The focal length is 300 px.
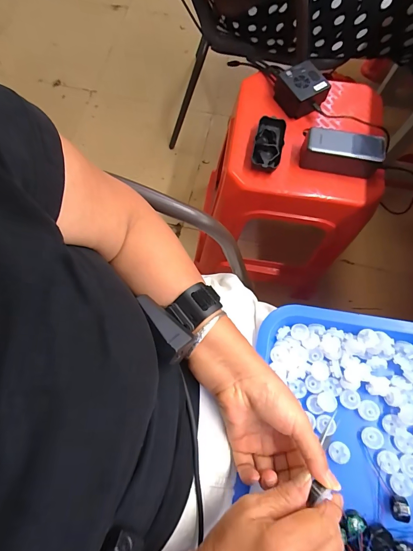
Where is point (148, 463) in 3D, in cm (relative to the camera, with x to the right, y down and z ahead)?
(-5.0, 16.1, 26.0)

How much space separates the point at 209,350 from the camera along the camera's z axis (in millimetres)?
302

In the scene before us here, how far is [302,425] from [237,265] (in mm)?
273

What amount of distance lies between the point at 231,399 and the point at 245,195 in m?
0.407

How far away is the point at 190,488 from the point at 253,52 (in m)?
1.025

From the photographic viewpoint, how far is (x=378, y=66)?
1424 millimetres

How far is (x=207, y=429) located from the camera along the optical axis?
1.048 feet

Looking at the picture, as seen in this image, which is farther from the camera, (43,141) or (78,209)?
(78,209)

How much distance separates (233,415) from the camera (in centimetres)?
29.3

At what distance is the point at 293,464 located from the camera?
300 millimetres

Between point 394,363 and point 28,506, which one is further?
point 394,363

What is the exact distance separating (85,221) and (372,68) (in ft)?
5.641

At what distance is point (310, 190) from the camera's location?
57.4cm

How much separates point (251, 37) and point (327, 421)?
0.936 metres

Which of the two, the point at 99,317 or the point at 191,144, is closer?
the point at 99,317

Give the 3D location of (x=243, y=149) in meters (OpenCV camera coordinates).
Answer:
(0.073, -0.250, 0.603)

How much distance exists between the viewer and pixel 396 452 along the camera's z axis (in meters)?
0.342

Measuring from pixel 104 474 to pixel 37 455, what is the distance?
4.5cm

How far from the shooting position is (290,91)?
2.005 feet

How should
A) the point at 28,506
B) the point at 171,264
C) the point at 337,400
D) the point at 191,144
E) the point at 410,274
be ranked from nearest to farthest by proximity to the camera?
the point at 28,506 < the point at 171,264 < the point at 337,400 < the point at 410,274 < the point at 191,144

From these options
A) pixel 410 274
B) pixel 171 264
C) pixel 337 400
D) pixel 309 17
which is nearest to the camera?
pixel 171 264

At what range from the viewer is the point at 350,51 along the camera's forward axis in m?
0.770

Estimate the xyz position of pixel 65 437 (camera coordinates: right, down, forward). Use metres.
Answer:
(-0.089, 0.102, 0.189)
